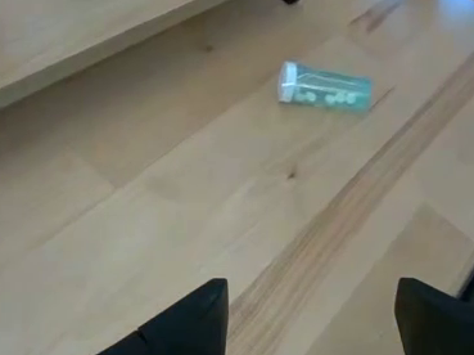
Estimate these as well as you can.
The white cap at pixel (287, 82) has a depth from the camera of 282 mm.
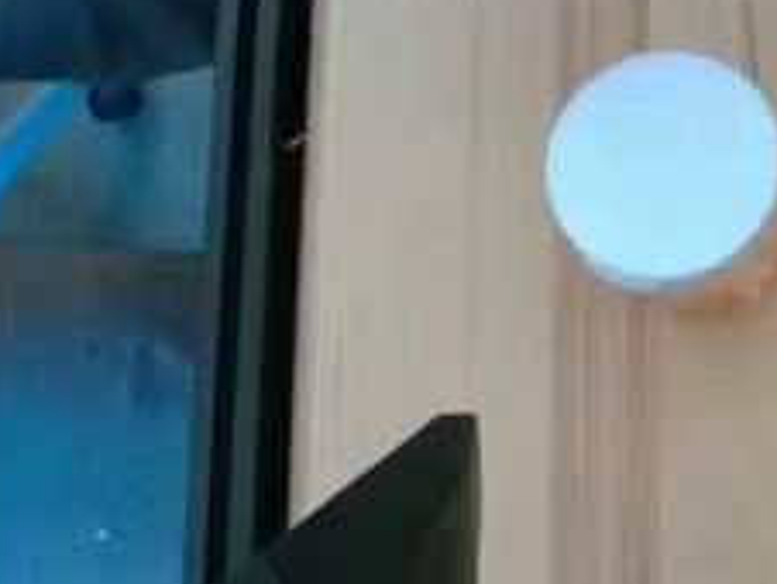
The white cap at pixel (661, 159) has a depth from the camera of 213 mm.
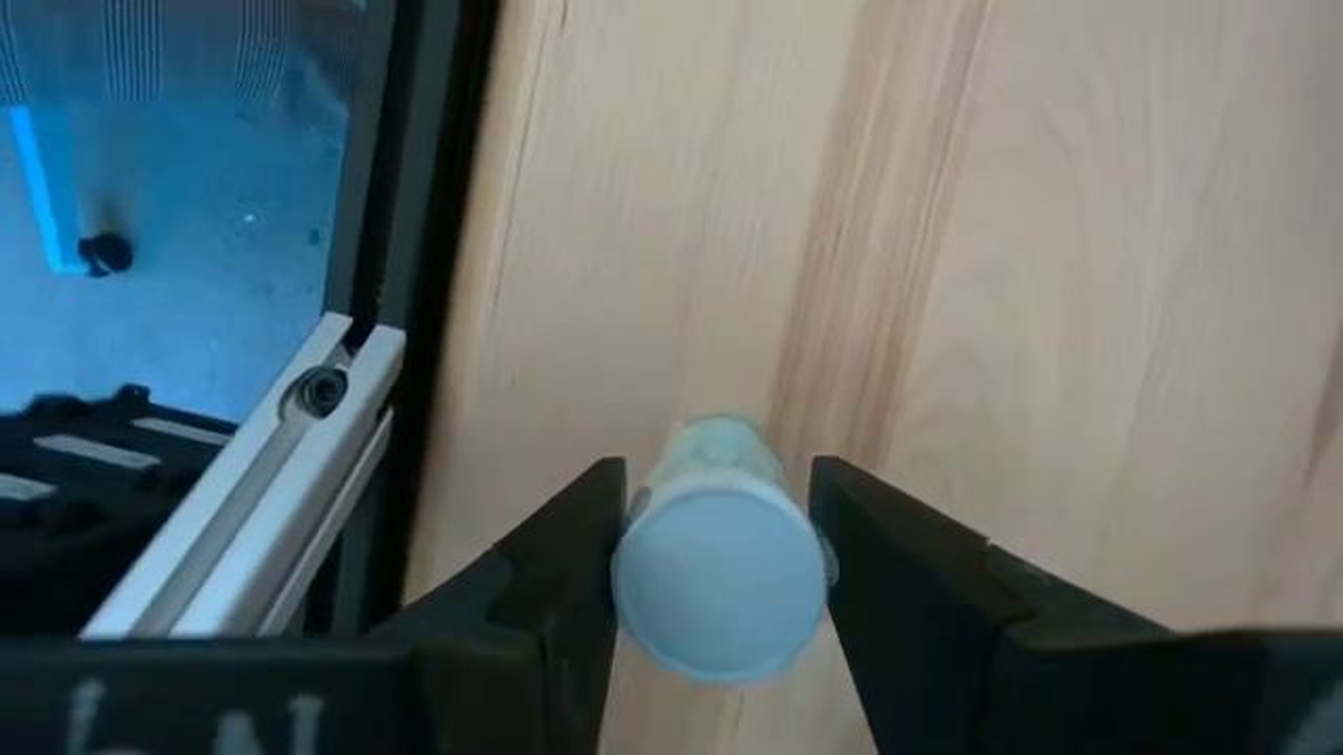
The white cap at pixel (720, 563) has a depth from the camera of 81 mm.
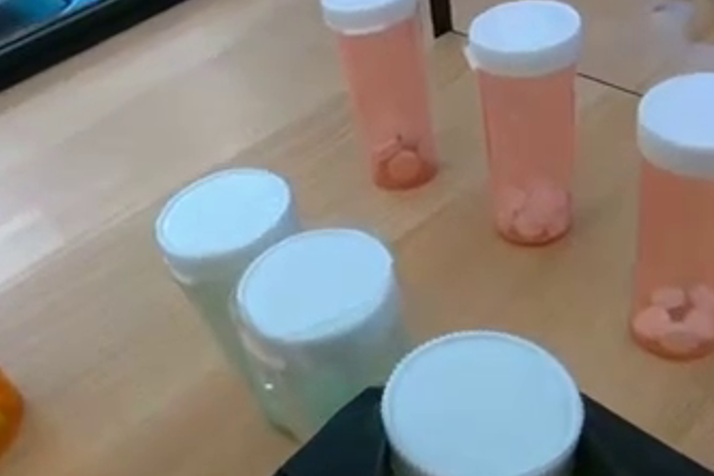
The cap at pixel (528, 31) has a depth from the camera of 162 mm.
